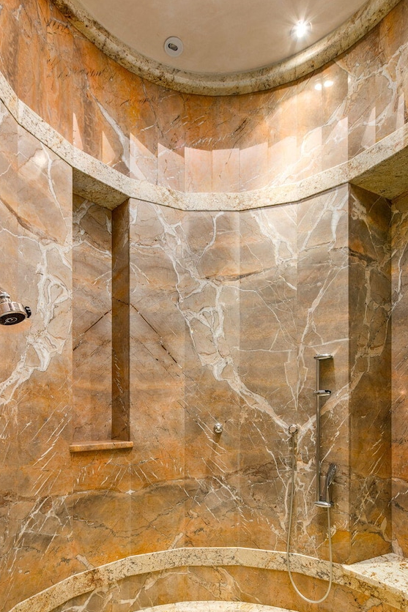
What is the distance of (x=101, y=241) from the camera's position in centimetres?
247

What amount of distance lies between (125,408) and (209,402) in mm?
489

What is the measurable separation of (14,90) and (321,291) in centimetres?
172

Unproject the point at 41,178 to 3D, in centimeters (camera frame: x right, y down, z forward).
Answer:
(-74, -57, 190)

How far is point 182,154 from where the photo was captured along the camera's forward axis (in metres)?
2.62

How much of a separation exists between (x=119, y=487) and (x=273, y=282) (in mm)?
1406

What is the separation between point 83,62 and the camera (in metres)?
2.22

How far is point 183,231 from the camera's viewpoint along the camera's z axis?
2558mm

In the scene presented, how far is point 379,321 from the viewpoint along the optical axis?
2.31 metres

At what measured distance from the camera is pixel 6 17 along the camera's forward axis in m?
1.73

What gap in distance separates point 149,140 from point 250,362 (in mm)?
1448

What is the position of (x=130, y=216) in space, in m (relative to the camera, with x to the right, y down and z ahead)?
(-0.42, -0.51, 2.39)

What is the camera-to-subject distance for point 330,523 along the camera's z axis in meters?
2.11

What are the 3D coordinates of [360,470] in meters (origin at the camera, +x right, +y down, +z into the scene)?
(0.80, 0.84, 2.14)

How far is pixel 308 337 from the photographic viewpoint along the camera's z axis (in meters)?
2.31

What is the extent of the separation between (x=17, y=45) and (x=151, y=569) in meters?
2.62

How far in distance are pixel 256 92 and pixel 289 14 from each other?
479 millimetres

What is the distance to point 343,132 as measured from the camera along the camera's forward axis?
2264mm
